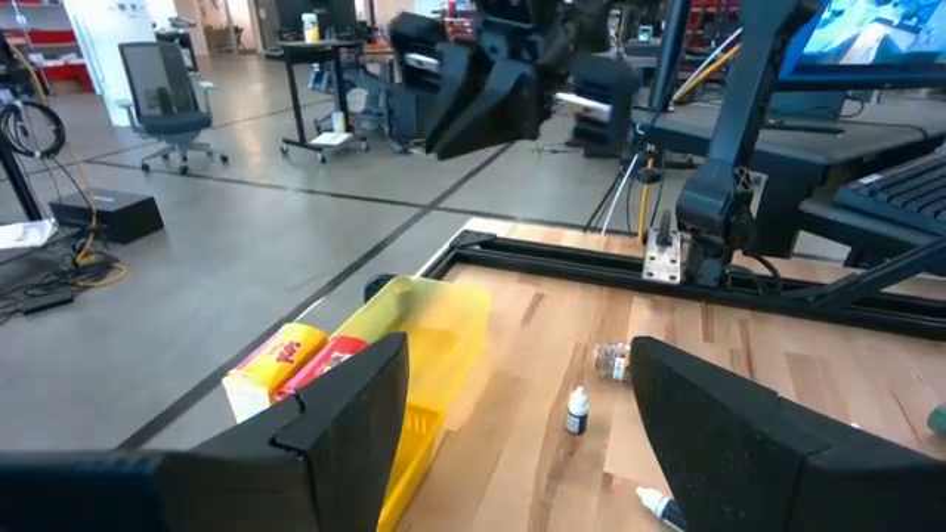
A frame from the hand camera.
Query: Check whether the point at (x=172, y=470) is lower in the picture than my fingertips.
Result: Yes.
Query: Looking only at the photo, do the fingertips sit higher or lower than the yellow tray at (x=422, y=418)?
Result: Higher.
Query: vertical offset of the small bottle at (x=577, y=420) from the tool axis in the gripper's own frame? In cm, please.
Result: Down: 22.5 centimeters.
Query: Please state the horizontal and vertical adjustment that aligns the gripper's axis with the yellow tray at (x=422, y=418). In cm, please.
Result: Left: 5.8 centimeters, down: 20.0 centimeters.
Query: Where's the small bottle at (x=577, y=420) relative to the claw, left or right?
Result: Right.
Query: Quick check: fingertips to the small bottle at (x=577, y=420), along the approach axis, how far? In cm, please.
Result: Around 27.0 centimeters.
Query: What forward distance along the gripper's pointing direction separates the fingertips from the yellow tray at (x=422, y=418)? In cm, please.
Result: Around 24.0 centimeters.
